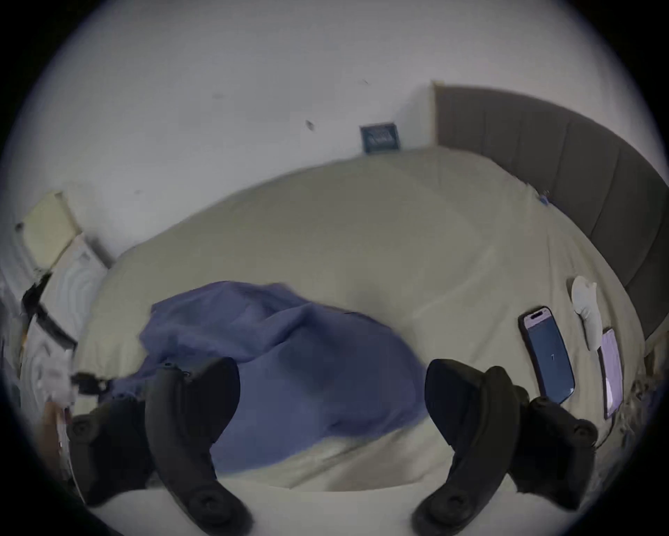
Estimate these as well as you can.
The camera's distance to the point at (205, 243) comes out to 20.2 in.
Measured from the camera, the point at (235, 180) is 31.0 in away.
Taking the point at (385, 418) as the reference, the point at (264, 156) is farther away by 23.4 in.
